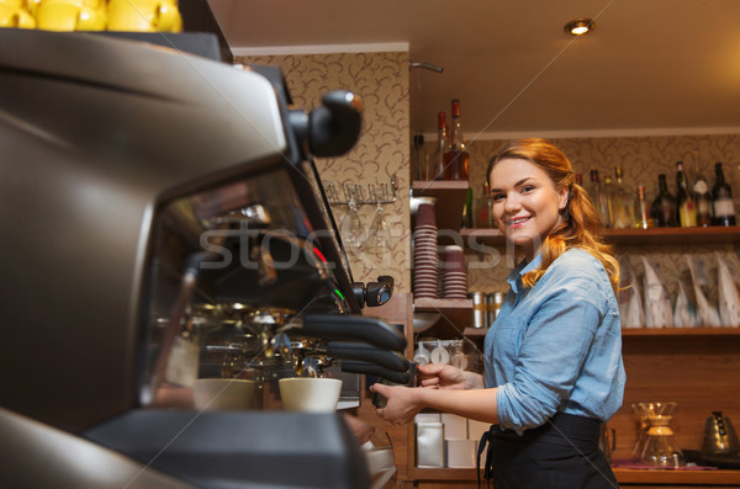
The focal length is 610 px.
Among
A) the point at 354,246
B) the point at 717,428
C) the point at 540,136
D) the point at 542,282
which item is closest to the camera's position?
the point at 542,282

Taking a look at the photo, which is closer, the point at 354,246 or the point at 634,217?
the point at 354,246

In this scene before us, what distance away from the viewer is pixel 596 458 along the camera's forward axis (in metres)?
1.14

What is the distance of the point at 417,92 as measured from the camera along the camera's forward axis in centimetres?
292

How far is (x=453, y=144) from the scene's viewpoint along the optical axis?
2.48m

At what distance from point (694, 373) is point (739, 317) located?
1.21ft

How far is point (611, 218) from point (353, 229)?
1458 millimetres

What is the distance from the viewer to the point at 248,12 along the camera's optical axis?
232 cm

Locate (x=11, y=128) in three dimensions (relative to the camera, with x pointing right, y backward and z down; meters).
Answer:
(-0.26, -0.45, -0.09)

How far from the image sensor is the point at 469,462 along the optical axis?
2203 mm

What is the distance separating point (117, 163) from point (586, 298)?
85 cm

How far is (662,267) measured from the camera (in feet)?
10.5

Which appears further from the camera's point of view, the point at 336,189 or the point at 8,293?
the point at 336,189

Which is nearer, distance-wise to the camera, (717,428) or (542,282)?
(542,282)

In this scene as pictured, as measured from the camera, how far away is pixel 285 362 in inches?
37.5

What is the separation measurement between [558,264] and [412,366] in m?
0.35

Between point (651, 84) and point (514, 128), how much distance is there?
2.35ft

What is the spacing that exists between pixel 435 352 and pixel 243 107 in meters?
1.98

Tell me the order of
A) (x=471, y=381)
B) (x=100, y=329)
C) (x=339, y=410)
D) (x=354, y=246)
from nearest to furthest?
(x=100, y=329), (x=339, y=410), (x=471, y=381), (x=354, y=246)

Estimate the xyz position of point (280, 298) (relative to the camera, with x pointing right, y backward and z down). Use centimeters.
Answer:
(-9, -60, 5)

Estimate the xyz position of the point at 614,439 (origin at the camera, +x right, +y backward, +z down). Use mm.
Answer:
(1080, -2699, 859)

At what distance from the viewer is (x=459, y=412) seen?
1073mm

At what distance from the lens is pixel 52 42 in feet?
1.47
